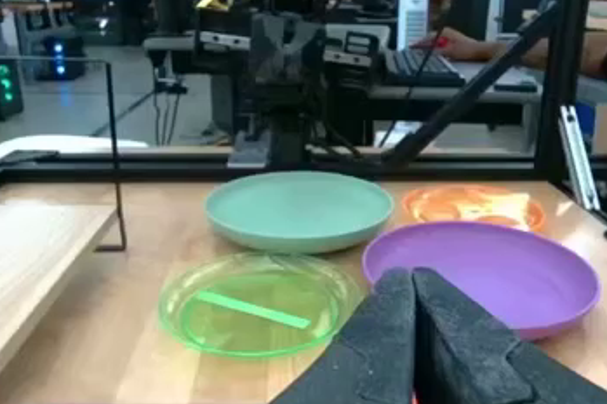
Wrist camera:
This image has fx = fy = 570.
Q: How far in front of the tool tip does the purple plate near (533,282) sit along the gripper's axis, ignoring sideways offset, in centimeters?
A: The purple plate near (533,282): 34.0 centimeters.
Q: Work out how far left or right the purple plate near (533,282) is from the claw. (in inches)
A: Around 5.5 inches to the right.
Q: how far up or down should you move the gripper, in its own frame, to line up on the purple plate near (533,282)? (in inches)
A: It's 7.0 inches down in the gripper's frame.
